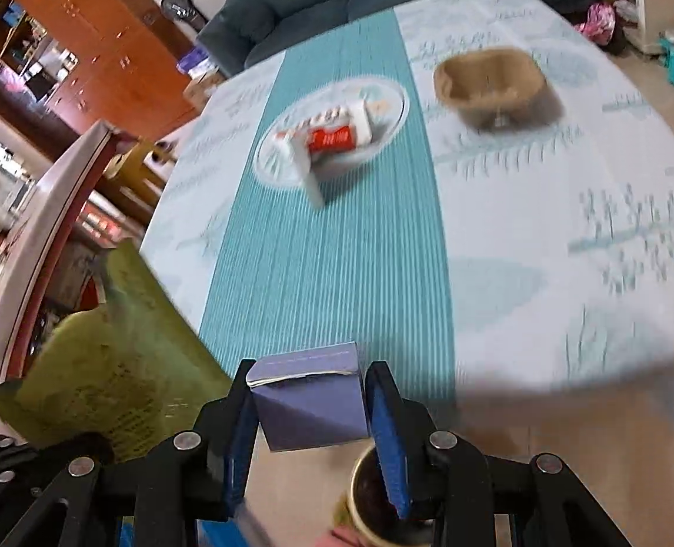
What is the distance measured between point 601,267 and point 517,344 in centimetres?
8.0

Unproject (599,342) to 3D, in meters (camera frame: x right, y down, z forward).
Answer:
(0.159, 0.040, 0.173)

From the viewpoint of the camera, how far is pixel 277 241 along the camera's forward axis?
1.105 ft

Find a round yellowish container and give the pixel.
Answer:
[379, 497]

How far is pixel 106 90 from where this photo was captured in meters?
2.285

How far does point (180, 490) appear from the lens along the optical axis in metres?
0.058

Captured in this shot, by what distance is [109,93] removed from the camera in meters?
2.306

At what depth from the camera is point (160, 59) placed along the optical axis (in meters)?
2.102

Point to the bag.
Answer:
(119, 375)

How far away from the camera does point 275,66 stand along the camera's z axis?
1.942 ft

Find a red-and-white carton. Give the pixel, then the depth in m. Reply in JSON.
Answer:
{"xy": [331, 140], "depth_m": 0.342}

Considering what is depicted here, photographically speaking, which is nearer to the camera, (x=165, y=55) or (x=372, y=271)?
(x=372, y=271)

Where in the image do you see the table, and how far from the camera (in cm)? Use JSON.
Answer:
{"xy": [590, 292], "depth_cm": 18.9}

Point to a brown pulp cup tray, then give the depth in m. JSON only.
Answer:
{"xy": [493, 84], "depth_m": 0.300}

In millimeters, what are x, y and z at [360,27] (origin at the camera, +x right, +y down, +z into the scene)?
(49, -434, 531)

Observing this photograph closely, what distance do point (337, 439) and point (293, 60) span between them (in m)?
0.636

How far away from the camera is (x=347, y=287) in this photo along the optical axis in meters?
0.275

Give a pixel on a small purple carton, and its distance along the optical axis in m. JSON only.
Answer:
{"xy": [310, 399], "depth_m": 0.105}

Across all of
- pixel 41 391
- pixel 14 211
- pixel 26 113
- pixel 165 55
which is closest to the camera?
pixel 41 391

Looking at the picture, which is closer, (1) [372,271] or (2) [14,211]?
(1) [372,271]

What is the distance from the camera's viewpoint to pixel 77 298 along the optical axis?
5.033ft

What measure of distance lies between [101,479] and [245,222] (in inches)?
13.19

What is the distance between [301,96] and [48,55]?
335.1cm
